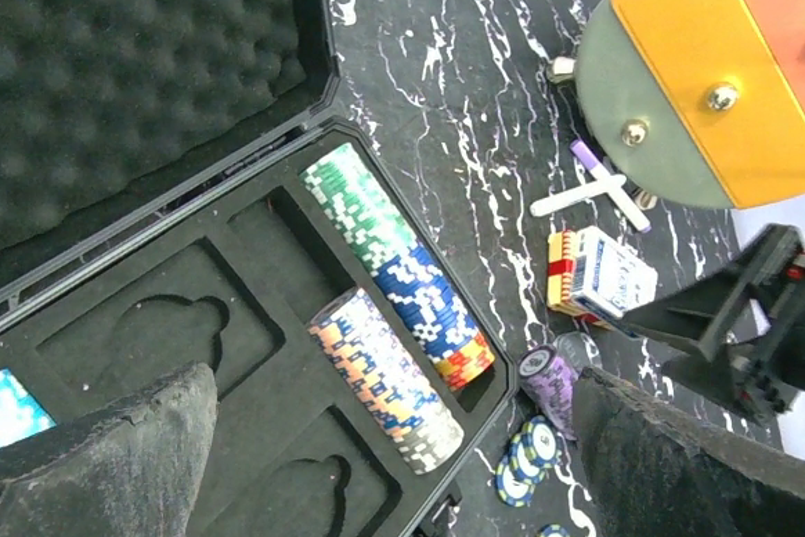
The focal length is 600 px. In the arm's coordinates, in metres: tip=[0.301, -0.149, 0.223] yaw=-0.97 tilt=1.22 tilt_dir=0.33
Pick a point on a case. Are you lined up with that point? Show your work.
Case: pixel (393, 382)
Spot straight below the gripper: (161, 417)
Gap right in the picture ≈ 0.099 m
Gap up in the picture ≈ 0.018 m
Picture right, in the arm's axes = (cos(yaw), sin(yaw)) = (cos(-0.97), sin(-0.97)) = (0.565, -0.825)
Picture up, in the arm's axes = (-sin(yaw), cos(yaw)) = (0.825, 0.565)
Move = gap right · picture right + gap up · picture up = 0.099 · (0.565, -0.825) + 0.018 · (0.825, 0.565) = (0.071, -0.072) m
Goal = tip + move = (0.301, -0.149) + (0.071, -0.072) = (0.372, -0.221) m
Length of the move = √(0.071² + (-0.072)²) = 0.101 m
Lined up (within 0.02 m)? 0.101 ≥ 0.02, so no
